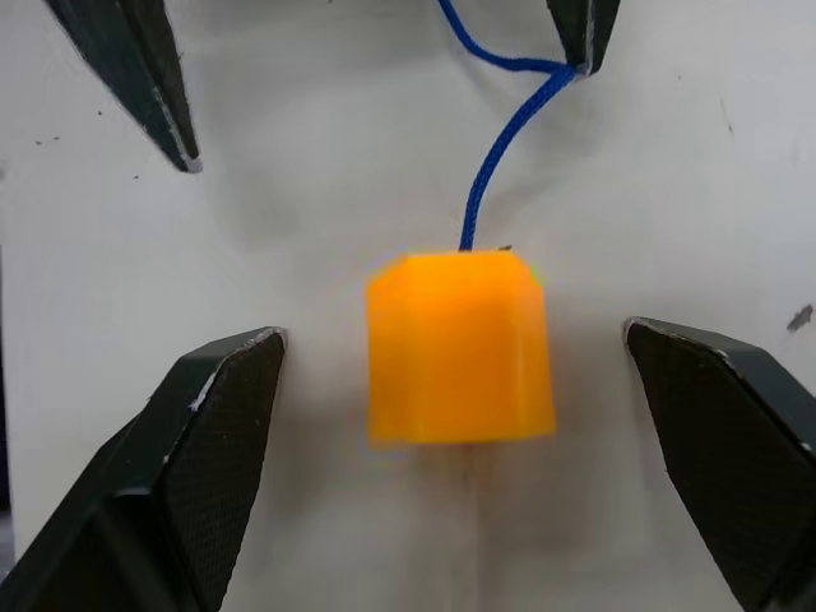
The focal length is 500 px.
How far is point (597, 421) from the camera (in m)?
0.10
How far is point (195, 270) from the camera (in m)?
0.11
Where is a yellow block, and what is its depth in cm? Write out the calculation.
Position in the image: (457, 324)
Opposite edges: (457, 253), (462, 441)
Size in the image = sqrt((462 - 457)^2 + (441 - 253)^2) = 188 px
Real size: about 2.9 cm
Depth = focal length * real size / size in the image = 500 * 2.9 / 188 = 7.7 cm
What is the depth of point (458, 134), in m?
0.11
